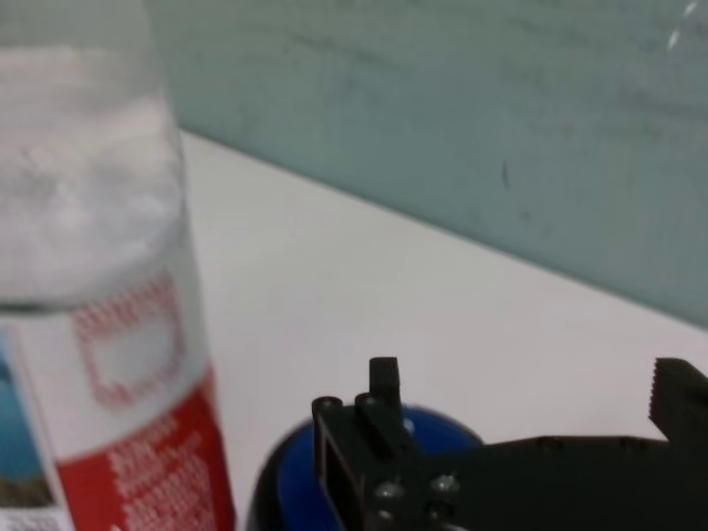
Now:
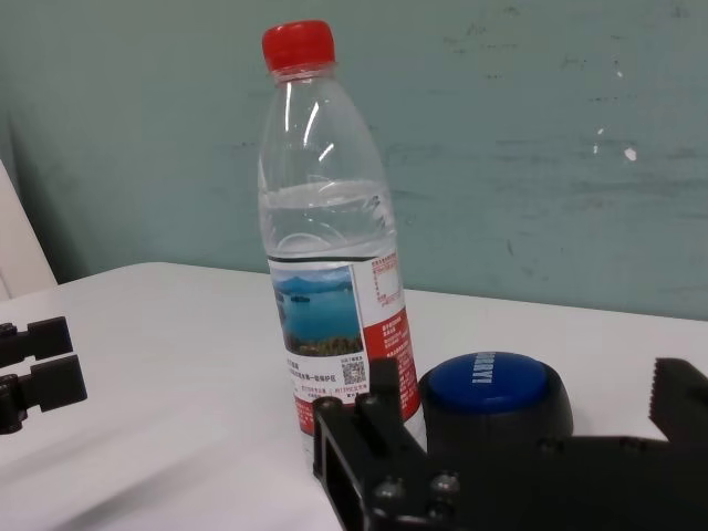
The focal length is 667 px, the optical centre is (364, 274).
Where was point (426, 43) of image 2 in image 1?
out of view
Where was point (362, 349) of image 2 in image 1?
[53, 501]
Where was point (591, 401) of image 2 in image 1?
hidden
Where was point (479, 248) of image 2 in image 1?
[467, 163]
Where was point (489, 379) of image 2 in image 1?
hidden
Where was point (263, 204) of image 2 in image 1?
out of view
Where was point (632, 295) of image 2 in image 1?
[677, 282]
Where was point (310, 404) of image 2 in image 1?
out of view
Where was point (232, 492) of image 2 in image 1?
out of view
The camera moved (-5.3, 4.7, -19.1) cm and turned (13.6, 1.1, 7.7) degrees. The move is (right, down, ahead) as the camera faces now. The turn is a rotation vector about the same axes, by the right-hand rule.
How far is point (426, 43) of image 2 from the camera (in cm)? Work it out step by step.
Match in image 1: out of view, so can't triangulate
Depth by eye ≈ 58.7 cm
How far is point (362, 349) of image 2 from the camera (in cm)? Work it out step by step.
Match in image 1: (53, 501)
Lens distortion: small
Corrected for the turn = (53, 501) rotated by (-13.6, -1.1, -7.7) degrees = (45, 749)
Parallax in y = 749 − 349 = 400 px
Pixels from centre = 749 − 274 = 475 px
Depth = (focal length × move down − pixels from centre × move ahead) / parallax = (667 × 4.7 − 475 × (-19.1)) / 400 = (3134.9 − (-9072.5)) / 400 = 12207.4 / 400 = 30.5 cm
